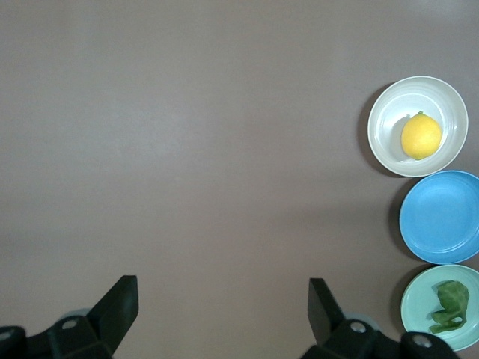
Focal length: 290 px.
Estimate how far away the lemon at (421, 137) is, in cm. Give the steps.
Actual span: about 7.4 cm
Opposite edges: (406, 123), (435, 151)
Span in pixels = sqrt((435 - 406)^2 + (151 - 123)^2) = 40 px
Distance = focal length * actual span / span in pixels = 290 * 7.4 / 40 = 53.6 cm
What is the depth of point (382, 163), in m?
0.578
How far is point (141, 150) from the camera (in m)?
0.604
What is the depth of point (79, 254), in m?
0.630
